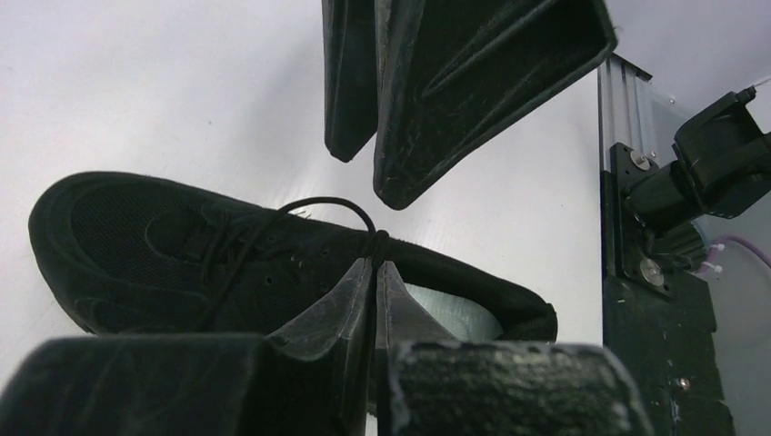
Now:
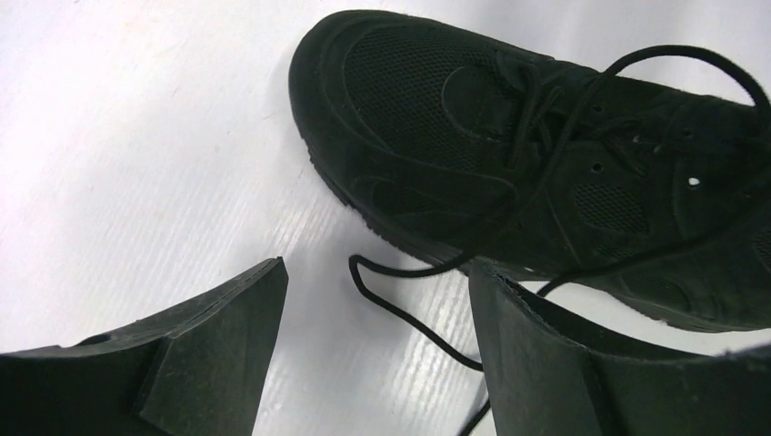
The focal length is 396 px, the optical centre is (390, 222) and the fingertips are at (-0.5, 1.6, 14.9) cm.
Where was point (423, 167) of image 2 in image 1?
[131, 287]
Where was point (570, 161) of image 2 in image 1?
[249, 277]
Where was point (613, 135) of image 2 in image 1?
[277, 256]
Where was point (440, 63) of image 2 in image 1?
[151, 207]
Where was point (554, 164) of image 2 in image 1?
[233, 279]
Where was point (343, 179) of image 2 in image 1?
[69, 303]
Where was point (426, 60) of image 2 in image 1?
[141, 206]
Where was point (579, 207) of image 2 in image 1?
[260, 313]
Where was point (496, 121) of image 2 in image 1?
[196, 249]
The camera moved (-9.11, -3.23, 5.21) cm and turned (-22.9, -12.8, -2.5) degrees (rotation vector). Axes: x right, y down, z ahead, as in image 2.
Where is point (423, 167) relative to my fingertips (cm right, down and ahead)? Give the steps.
In image 1: (131, 287)
Lens distortion: small
With the camera's turn undone = (131, 287) rotated by (22.9, 12.8, 2.5) degrees = (241, 119)
Parallax in x = 241 - 423 = -182 px
Pixels from centre = 241 - 390 = -149 px
Depth = (focal length * move right - pixels from centre * move ahead) / parallax = (396 * (-9.11) - (-149) * 5.21) / (-182) = (-3607.56 - (-776.29)) / (-182) = -2831.27 / (-182) = 15.6 cm
Right of the camera = (x - centre x) * depth / focal length = (423 - 390) * 15.6 / 396 = 1.3 cm
Down from the camera = (y - centre y) * depth / focal length = (167 - 222) * 15.6 / 396 = -2.2 cm
Offset = (right, down, depth) - fingertips = (1.3, -2.2, 15.6) - (-0.5, 1.6, 14.9) = (1.8, -3.8, 0.7) cm
Between the fingers? no
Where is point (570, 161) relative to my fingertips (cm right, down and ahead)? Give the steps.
In image 1: (249, 277)
Lens distortion: small
With the camera's turn undone = (249, 277) rotated by (22.9, 12.8, 2.5) degrees = (343, 112)
Parallax in x = 343 - 570 = -227 px
Pixels from centre = 343 - 390 = -47 px
Depth = (focal length * move right - pixels from centre * move ahead) / parallax = (396 * (-9.11) - (-47) * 5.21) / (-227) = (-3607.56 - (-244.87)) / (-227) = -3362.69 / (-227) = 14.8 cm
Right of the camera = (x - centre x) * depth / focal length = (570 - 390) * 14.8 / 396 = 6.7 cm
Down from the camera = (y - centre y) * depth / focal length = (161 - 222) * 14.8 / 396 = -2.3 cm
Offset = (right, down, depth) - fingertips = (6.7, -2.3, 14.8) - (-0.5, 1.6, 14.9) = (7.2, -3.9, -0.1) cm
Between the fingers? no
